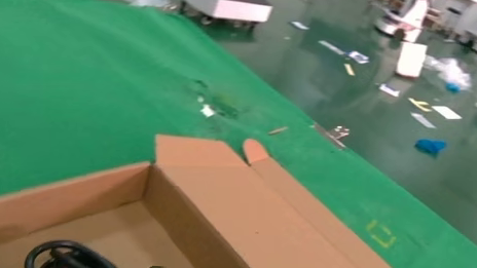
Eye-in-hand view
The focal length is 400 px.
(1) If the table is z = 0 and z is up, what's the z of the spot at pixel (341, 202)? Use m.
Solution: 0.000m
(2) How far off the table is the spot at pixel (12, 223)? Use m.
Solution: 0.022m
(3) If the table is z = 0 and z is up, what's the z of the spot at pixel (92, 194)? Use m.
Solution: 0.028m
